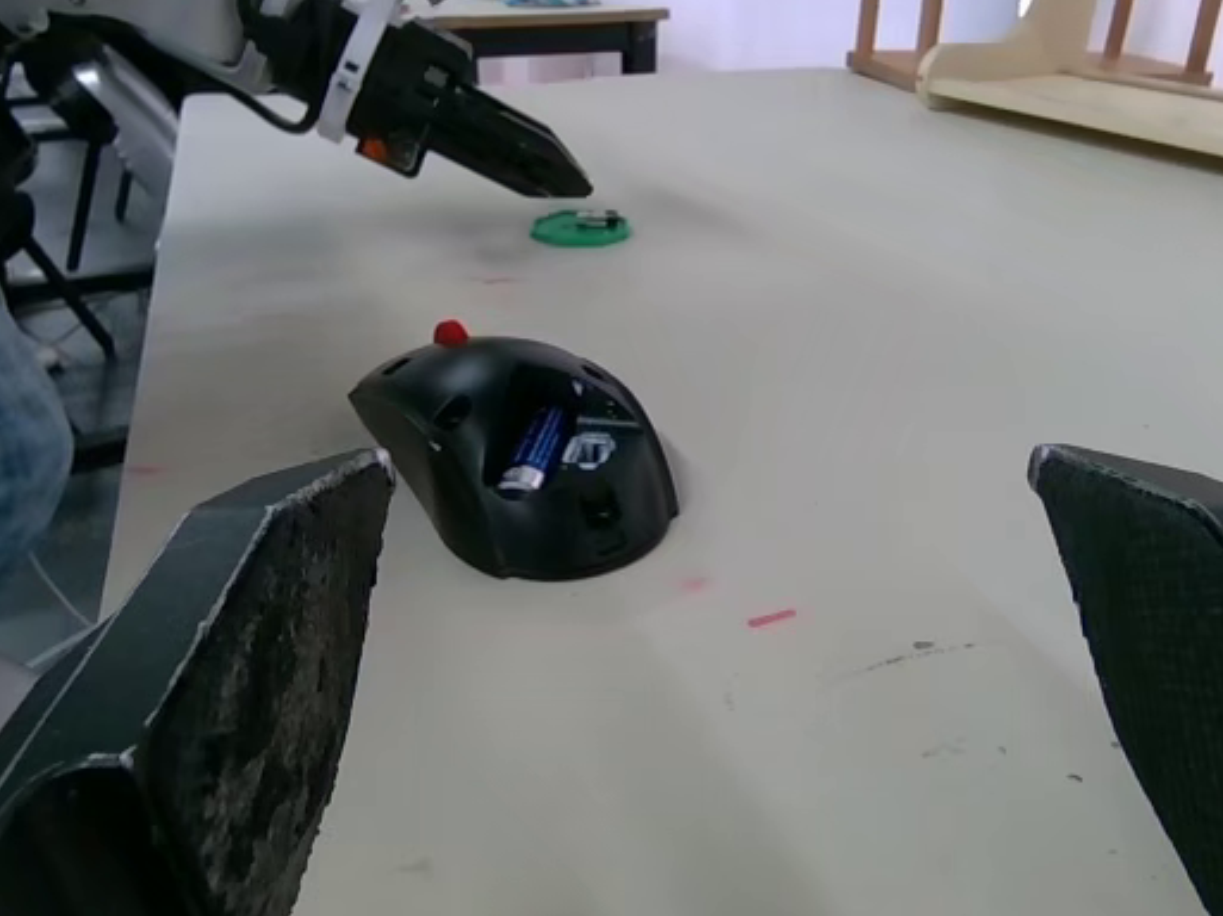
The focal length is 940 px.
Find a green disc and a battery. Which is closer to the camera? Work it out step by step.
Green disc: at (568, 227), depth ≈ 43.8 cm
Battery: at (542, 442), depth ≈ 22.2 cm
Comparison: 22.2 < 43.8
Answer: battery
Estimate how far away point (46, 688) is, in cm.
5.9
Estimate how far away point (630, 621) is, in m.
0.199
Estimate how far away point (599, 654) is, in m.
0.189
